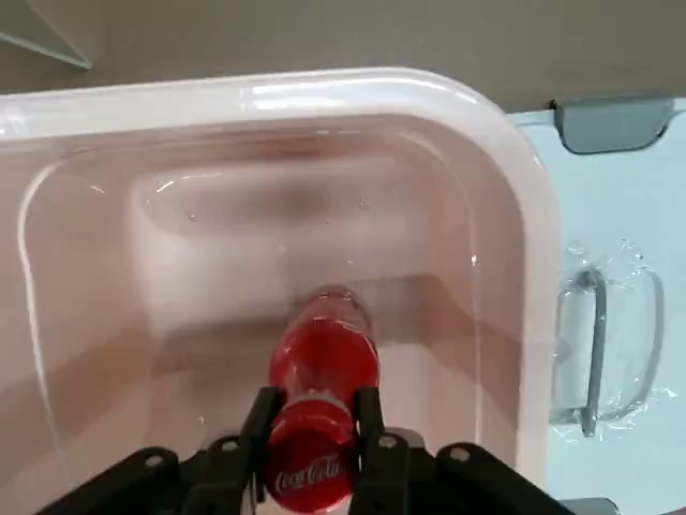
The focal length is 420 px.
Which of the surface at (637, 451) and the surface at (570, 246) is at the front, depth-wise?
A) the surface at (570, 246)
B) the surface at (637, 451)
A
How far away does the surface at (534, 496) sit from the point where this was shot?
A) 39 centimeters
B) 14 centimeters
C) 9 centimeters
D) 24 centimeters
C
Okay, the surface at (212, 296) versus the surface at (266, 63): which one's closer to the camera?
A) the surface at (212, 296)
B) the surface at (266, 63)
B
